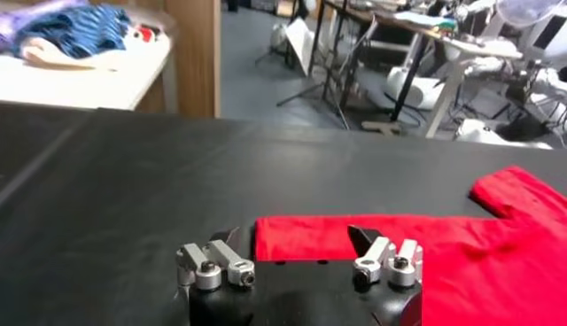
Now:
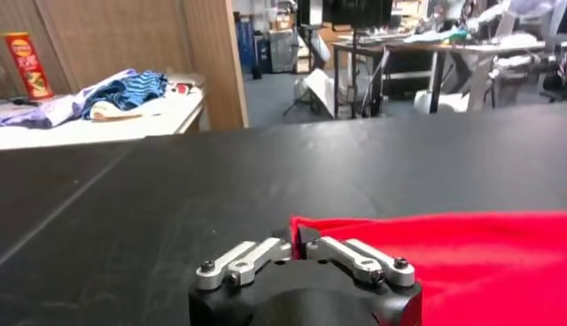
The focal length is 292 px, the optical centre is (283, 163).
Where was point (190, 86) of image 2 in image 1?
[157, 31]
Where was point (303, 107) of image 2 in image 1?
[277, 58]
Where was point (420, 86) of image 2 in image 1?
[396, 60]
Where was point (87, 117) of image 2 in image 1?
[17, 54]
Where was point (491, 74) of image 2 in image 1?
[465, 71]
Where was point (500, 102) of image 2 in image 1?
[463, 93]
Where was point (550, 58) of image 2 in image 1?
[521, 73]
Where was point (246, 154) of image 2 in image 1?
[217, 162]
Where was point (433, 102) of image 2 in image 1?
[406, 84]
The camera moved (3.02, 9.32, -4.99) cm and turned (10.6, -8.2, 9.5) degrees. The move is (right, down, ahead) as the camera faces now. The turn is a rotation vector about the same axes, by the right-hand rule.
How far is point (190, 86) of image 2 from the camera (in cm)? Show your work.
In image 1: (157, 31)
Lens distortion: small
Corrected for the turn = (157, 31) rotated by (-10.6, 8.2, -9.5) degrees = (196, 113)
Parallax in y = 113 - 86 = 27 px
Pixels from centre = 113 - 163 = -50 px
Depth = (focal length × move down - pixels from centre × move ahead) / parallax = (292 × 9.32 - (-50) × (-4.99)) / 27 = (2721.44 - 249.5) / 27 = 2471.94 / 27 = 91.6 cm
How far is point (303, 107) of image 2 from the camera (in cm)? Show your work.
In image 1: (277, 58)
Lens distortion: small
Corrected for the turn = (277, 58) rotated by (-10.6, 8.2, -9.5) degrees = (306, 114)
Parallax in y = 114 - 107 = 7 px, too small to triangulate
Depth ≈ 365.5 cm
